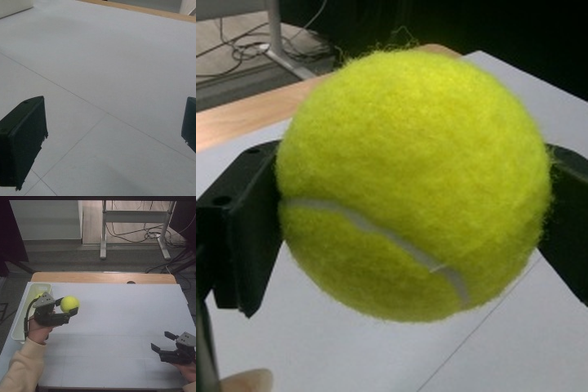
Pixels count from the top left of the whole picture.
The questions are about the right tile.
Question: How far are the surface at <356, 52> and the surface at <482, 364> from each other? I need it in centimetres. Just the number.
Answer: 191.3

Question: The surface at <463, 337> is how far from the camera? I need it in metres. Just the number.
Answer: 0.251

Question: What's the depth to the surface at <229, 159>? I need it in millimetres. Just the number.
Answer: 344

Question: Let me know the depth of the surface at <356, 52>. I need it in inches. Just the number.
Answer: 75.4

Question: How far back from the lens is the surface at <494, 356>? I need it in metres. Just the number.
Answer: 0.244

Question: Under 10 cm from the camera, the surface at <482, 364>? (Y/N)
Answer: N

